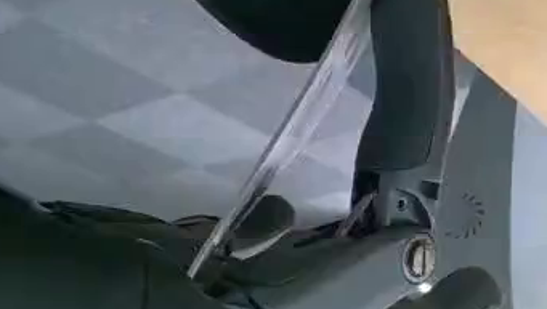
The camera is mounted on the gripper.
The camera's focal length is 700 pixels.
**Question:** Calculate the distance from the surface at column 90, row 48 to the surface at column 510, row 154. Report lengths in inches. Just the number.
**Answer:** 49.2

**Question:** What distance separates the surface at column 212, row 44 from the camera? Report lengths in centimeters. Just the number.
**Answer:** 185.2

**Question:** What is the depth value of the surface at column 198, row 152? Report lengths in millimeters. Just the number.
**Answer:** 2637

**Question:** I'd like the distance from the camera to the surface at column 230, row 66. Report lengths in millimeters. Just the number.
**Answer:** 1953

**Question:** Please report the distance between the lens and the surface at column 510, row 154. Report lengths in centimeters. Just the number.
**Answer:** 123.5

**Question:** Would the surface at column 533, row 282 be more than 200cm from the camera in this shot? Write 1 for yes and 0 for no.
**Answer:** 0

